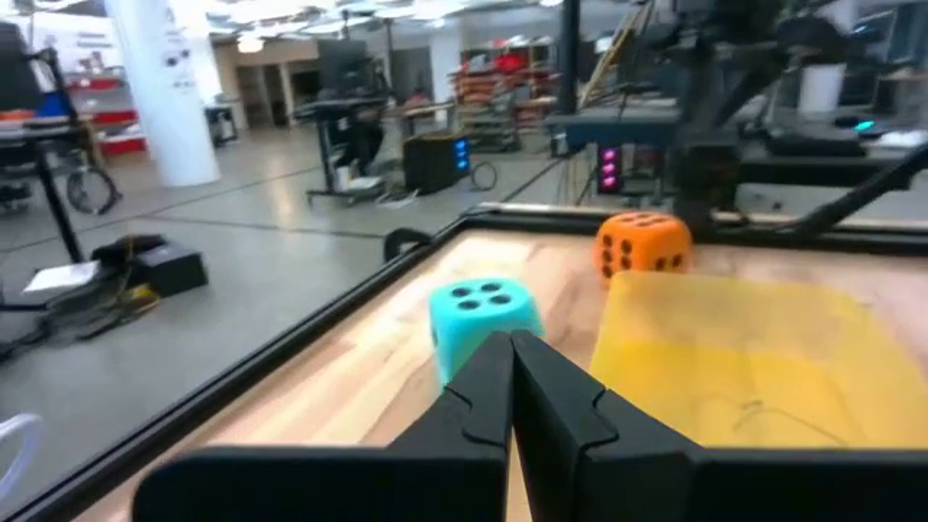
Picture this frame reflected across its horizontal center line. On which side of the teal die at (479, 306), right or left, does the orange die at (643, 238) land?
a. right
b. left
a.
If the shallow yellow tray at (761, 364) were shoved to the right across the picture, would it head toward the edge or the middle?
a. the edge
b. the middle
a.
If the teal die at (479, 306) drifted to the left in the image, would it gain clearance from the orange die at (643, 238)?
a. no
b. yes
b.
